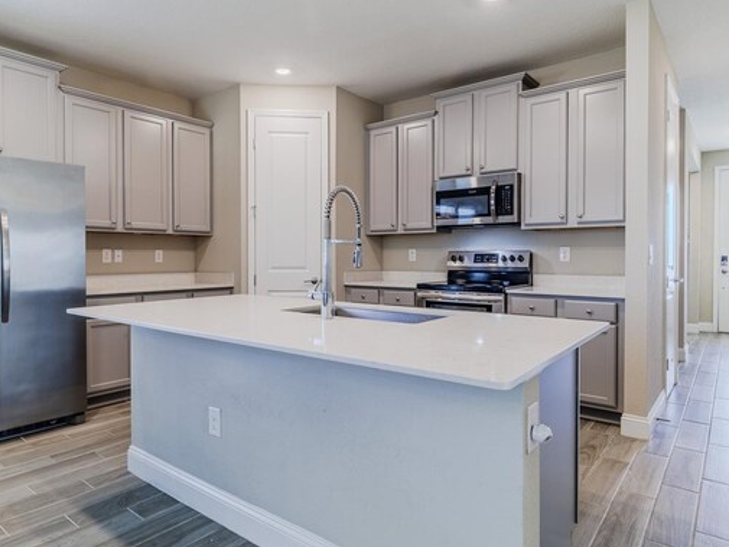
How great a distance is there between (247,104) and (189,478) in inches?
128

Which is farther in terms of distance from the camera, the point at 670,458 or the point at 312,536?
the point at 670,458

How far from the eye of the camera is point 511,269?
4.22 m

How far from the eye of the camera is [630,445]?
3.04 m

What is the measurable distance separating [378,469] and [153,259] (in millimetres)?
3619

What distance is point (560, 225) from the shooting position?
379 cm

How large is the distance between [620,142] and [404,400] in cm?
288

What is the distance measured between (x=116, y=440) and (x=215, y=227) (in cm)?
220

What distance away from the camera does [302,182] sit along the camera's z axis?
14.4ft

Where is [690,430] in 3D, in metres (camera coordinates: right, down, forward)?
(2.08, 1.01, 3.27)

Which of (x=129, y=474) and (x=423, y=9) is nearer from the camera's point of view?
(x=129, y=474)

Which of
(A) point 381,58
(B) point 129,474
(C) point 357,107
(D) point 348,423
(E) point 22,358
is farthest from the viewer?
(C) point 357,107

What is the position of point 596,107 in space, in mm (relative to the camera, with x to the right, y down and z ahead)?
(1649, -1185, 3546)

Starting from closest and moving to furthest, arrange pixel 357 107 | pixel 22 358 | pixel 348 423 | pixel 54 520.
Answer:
pixel 348 423
pixel 54 520
pixel 22 358
pixel 357 107

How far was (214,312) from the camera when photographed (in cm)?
212

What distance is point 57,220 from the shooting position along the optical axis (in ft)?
10.0

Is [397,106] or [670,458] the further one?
[397,106]

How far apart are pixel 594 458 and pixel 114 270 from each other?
3.86 meters

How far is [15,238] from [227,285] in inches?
71.0

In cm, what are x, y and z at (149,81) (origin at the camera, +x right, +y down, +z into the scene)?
(-193, -172, 424)

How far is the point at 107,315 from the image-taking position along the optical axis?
2011mm

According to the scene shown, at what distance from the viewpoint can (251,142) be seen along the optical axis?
4299mm

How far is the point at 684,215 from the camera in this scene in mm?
5504
